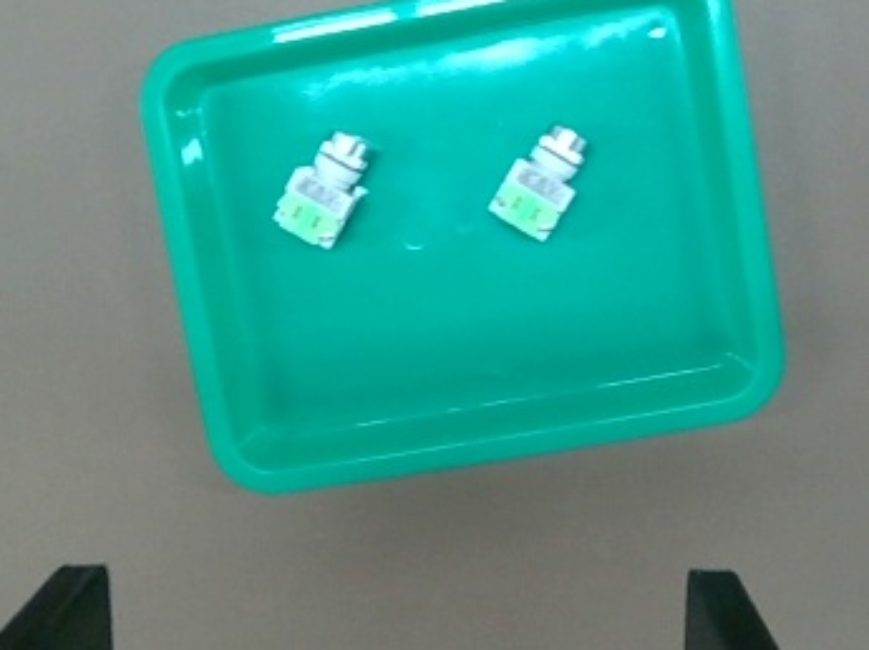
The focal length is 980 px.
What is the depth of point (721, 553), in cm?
58.4
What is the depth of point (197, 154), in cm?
57.0
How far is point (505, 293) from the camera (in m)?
0.577
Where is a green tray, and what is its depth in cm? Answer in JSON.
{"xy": [469, 414], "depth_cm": 57.8}
